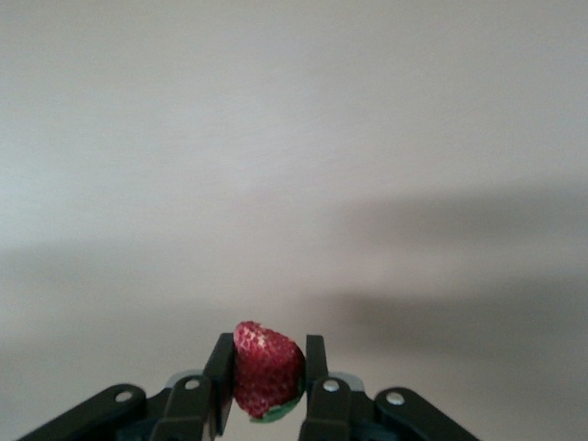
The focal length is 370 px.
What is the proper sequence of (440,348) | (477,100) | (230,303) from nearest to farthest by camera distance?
1. (477,100)
2. (440,348)
3. (230,303)

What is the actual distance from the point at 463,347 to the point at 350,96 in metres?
0.166

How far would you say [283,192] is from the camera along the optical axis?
0.778ft

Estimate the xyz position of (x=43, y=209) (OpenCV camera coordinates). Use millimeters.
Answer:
(-187, -8, 278)

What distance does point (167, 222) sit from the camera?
0.844 ft

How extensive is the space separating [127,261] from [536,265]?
0.265 meters

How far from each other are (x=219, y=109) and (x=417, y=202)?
0.136m

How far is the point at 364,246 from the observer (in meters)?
0.231

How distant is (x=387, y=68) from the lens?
0.704 feet

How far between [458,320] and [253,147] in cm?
16.5

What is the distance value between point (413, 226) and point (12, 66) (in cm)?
30.0

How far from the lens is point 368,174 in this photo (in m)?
0.225

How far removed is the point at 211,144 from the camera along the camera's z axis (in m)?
0.243

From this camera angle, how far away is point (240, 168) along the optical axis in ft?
0.791

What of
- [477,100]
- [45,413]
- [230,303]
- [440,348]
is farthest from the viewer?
[45,413]

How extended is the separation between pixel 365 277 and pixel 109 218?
0.184m

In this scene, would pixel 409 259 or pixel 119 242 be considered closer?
pixel 409 259

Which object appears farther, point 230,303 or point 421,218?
point 230,303

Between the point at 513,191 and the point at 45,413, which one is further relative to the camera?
the point at 45,413

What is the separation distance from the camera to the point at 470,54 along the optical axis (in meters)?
0.205

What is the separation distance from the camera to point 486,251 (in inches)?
8.48

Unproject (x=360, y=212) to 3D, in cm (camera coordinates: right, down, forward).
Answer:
(4.1, -0.5, 22.9)

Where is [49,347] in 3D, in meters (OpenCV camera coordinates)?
(-0.193, 0.100, 0.293)
